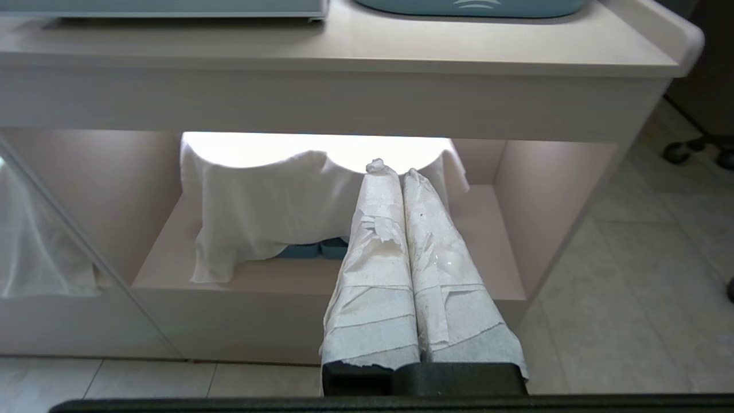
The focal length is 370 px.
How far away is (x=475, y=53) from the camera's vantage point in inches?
15.88

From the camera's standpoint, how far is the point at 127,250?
29.55 inches

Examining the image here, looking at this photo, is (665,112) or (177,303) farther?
(665,112)

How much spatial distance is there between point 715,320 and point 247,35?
1.564 metres

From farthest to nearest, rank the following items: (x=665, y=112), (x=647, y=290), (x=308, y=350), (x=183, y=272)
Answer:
(x=665, y=112) > (x=647, y=290) > (x=308, y=350) > (x=183, y=272)

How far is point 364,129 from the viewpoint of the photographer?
46.5 centimetres

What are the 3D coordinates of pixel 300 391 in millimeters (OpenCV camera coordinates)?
(-185, 496, 997)

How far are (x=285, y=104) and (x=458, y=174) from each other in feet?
1.356

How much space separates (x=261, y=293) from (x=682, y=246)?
4.906 ft

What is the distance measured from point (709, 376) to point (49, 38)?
1.645 m

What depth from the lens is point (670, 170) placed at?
160.9 centimetres

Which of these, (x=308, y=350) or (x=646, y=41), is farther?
(x=308, y=350)

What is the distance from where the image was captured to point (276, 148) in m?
0.681

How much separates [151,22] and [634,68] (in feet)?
1.828

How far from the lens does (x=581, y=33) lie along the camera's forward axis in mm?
448

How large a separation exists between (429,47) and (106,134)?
24.03 inches

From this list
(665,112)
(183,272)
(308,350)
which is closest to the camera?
(183,272)

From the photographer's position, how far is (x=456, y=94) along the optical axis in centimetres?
42.5

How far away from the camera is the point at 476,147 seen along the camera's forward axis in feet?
3.017

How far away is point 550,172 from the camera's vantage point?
0.660 metres

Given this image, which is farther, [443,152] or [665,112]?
[665,112]

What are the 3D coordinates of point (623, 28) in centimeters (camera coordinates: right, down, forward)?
(31.5, -22.0, 45.7)

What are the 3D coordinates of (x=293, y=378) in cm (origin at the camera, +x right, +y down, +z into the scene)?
(-21.0, 47.5, 102.9)
